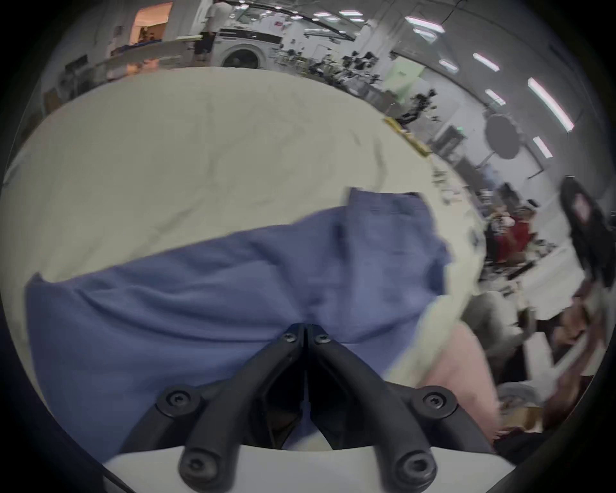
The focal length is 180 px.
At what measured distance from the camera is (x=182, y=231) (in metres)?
0.123

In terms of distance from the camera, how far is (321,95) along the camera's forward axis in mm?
509

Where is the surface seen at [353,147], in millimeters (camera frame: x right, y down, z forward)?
(90, -201, 326)

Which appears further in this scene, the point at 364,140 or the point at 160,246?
the point at 364,140

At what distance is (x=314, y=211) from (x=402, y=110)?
17.898 feet

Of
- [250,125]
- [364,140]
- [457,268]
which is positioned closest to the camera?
[250,125]

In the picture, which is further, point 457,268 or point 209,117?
point 457,268

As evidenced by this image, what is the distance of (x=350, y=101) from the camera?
2.104 feet

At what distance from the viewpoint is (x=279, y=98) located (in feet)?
1.110

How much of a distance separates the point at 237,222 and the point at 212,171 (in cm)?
6.9

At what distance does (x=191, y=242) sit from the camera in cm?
12.3

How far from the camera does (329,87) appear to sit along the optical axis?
0.697 m

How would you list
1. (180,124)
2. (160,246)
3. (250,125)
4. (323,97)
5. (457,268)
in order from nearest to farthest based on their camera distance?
(160,246)
(180,124)
(250,125)
(457,268)
(323,97)

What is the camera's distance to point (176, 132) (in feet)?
0.550

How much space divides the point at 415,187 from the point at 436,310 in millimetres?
293

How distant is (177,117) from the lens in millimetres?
182

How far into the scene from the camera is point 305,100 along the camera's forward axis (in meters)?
0.395

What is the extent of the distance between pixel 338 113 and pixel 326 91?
30.4 cm

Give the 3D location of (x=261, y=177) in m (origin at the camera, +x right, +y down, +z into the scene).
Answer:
(-0.051, -0.076, 0.185)

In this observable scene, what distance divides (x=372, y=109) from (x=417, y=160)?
47.7 cm

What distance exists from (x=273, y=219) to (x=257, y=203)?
23 millimetres

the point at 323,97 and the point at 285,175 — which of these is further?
the point at 323,97

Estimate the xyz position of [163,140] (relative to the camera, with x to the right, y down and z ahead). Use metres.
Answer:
(-0.181, -0.132, 0.153)
